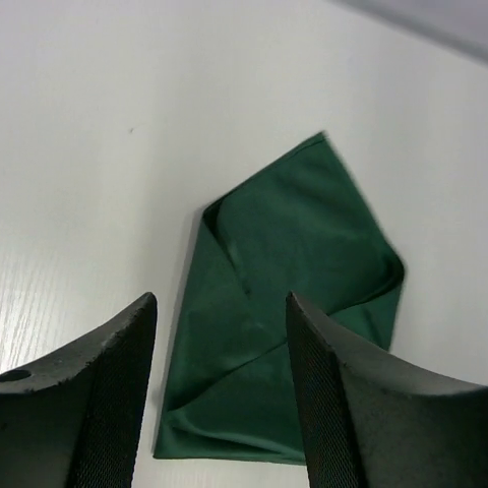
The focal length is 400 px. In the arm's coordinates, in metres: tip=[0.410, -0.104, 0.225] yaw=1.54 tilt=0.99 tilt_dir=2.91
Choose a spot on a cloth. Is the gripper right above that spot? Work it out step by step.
Cloth: pixel (294, 229)
Going straight down, the gripper lands at: (146, 286)
Error right in the picture ≈ 0.148 m
Error up in the picture ≈ 0.058 m
Picture right, in the arm's axes = (cos(yaw), sin(yaw)) = (cos(1.54), sin(1.54)) = (0.031, 1.000)
Picture up, in the arm's axes = (-sin(yaw), cos(yaw)) = (-1.000, 0.031)
Move = error right × picture right + error up × picture up = 0.148 × (0.031, 1.000) + 0.058 × (-1.000, 0.031) = (-0.053, 0.150) m
Goal = tip + move = (0.410, -0.104) + (-0.053, 0.150) = (0.357, 0.046) m
Distance to move = √((-0.053)² + 0.150²) = 0.159 m
Lined up (within 0.02 m)? 0.159 ≥ 0.02, so no
